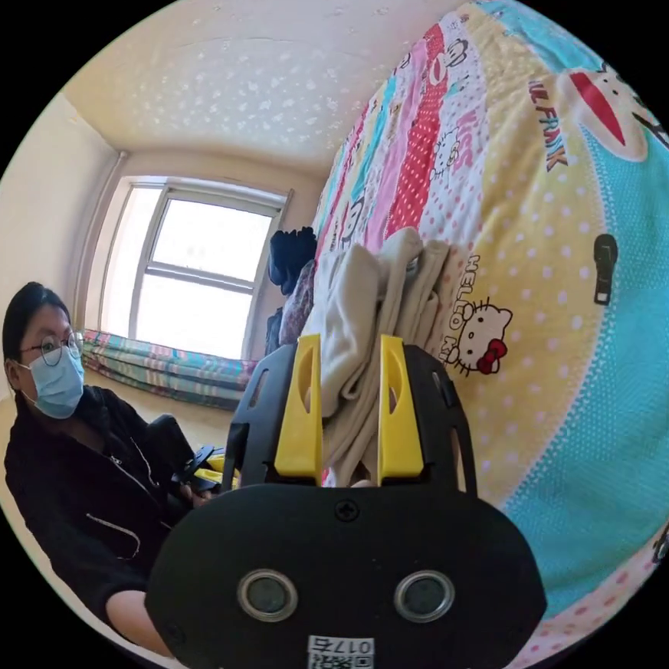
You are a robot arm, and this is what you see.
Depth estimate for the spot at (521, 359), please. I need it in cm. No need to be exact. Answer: around 11 cm
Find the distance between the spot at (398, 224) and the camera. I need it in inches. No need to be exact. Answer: around 12 in
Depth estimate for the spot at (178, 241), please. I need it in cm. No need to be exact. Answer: around 165 cm
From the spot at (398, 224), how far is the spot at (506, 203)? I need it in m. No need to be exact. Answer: around 0.19 m
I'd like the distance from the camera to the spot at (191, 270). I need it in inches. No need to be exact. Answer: around 67 in
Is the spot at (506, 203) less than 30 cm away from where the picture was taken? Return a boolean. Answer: true
